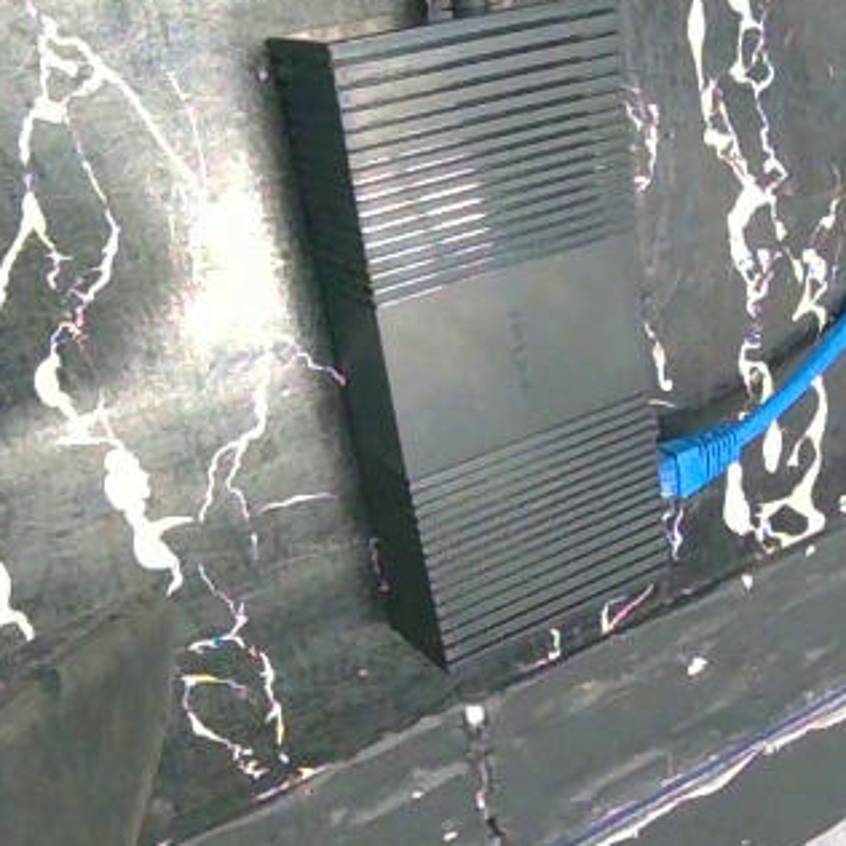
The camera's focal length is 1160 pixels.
Width of the ribbed black box please. I need it in cm. Answer: 6.7
Measure longest side of the ribbed black box. I need it in cm. Answer: 13.6
Please tell me the depth of the ribbed black box as seen from the camera. I need it in cm. Answer: 22.5
